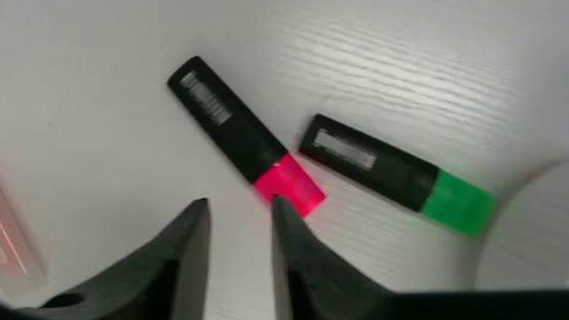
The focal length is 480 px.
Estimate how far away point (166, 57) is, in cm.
26.6
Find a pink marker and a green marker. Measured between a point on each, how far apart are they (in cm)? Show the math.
Pink marker: at (246, 136), depth ≈ 25.2 cm
Green marker: at (400, 175), depth ≈ 24.9 cm
Offset across the image ≈ 8.3 cm
Depth offset = 25.2 - 24.9 = 0.3 cm
Total distance = √(offset across the image² + depth offset²) = √(8.3² + 0.3²) = 8.3 cm
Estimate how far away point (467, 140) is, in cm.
26.4
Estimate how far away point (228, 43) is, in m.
0.265
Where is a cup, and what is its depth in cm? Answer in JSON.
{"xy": [557, 215], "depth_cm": 19.8}
